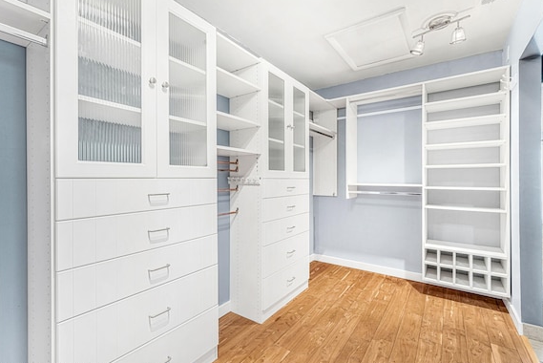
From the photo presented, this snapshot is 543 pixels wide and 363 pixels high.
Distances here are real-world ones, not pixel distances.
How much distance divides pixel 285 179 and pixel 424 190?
1.52 meters

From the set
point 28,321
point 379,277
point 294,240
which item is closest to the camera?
point 28,321

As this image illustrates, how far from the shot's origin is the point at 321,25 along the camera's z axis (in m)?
2.29

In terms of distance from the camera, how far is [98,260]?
49.0 inches

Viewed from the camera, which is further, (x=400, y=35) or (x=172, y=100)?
(x=400, y=35)

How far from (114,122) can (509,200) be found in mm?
3180

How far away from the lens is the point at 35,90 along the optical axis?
4.17 ft

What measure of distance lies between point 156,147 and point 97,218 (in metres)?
0.46

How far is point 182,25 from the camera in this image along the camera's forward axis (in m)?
1.64

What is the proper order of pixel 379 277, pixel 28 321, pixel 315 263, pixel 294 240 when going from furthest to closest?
pixel 315 263
pixel 379 277
pixel 294 240
pixel 28 321

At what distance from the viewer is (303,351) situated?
6.33 feet

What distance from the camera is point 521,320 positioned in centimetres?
204

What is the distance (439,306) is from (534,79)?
7.06 ft

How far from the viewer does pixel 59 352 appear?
1.12 m

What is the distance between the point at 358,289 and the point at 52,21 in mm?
3252

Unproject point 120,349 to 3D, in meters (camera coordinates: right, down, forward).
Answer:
(-0.75, 0.83, 1.32)

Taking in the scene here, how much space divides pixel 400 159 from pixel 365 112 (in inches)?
30.8

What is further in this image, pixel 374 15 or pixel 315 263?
pixel 315 263

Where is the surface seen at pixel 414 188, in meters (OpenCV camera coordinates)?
(1.79, 0.09, 3.20)

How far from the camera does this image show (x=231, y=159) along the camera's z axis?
253cm

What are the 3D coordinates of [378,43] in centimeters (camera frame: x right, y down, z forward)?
(106, -136, 257)

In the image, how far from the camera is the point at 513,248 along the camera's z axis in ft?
7.37

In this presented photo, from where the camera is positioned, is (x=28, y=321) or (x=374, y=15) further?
(x=374, y=15)
